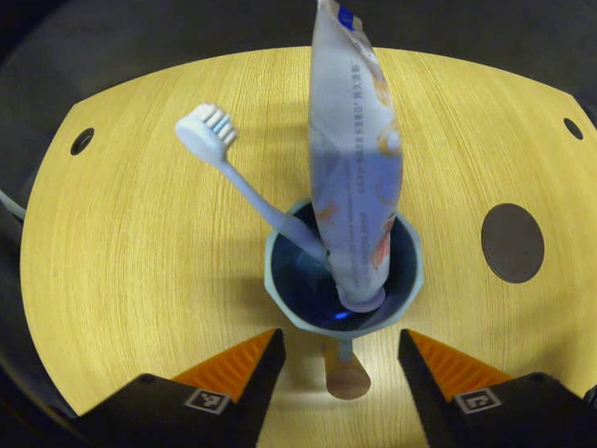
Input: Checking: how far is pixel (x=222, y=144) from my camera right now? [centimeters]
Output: Around 8.6 cm.
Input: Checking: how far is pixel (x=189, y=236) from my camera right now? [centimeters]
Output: Around 23.4 cm.
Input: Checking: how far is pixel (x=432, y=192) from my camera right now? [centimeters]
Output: Around 23.1 cm.
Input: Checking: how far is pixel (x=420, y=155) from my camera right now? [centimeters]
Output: Around 24.5 cm.
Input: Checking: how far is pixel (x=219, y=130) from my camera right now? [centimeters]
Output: Around 8.5 cm.
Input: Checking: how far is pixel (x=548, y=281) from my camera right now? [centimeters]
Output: Around 18.5 cm.
